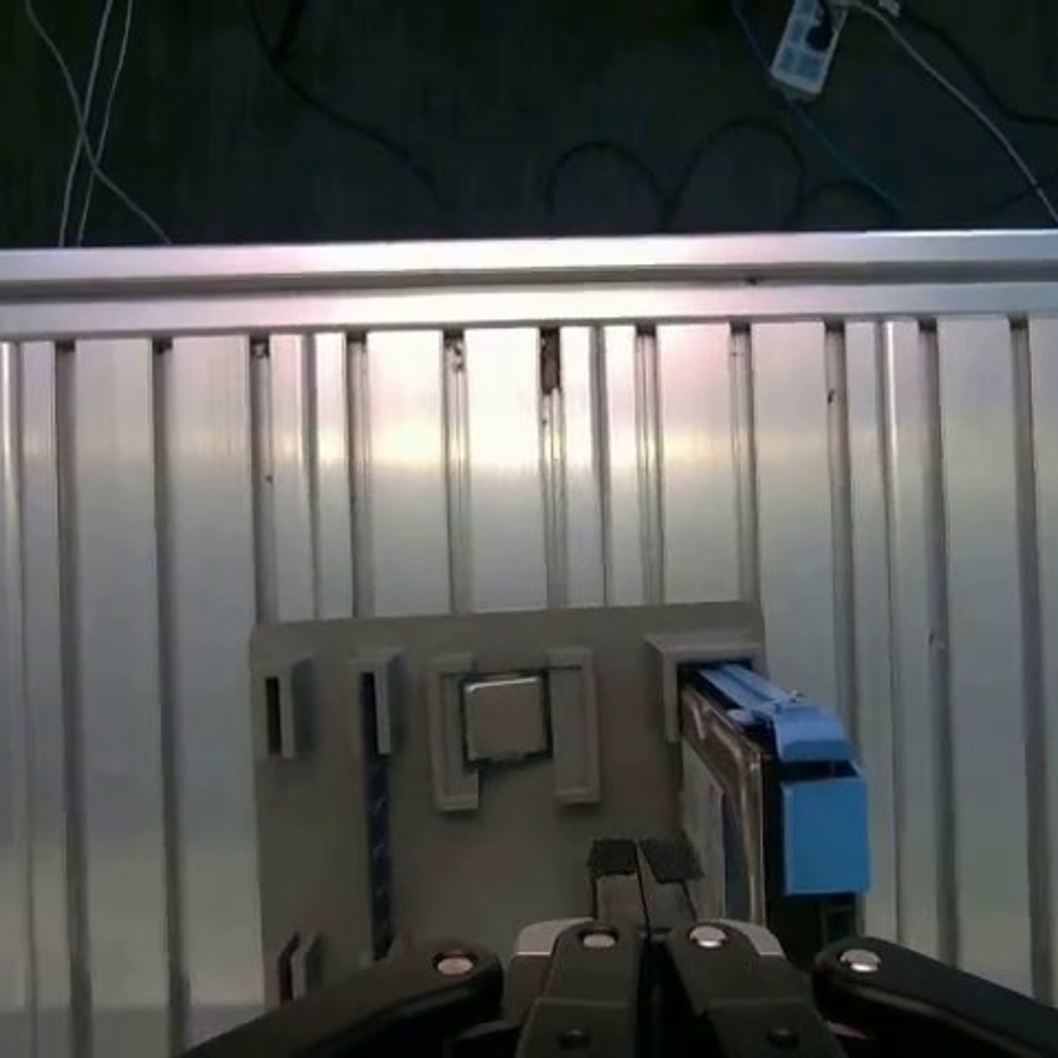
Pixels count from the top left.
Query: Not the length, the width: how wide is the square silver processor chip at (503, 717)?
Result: Close to 3.2 cm.
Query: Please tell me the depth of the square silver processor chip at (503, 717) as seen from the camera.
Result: It's roughly 34.2 cm from the lens.
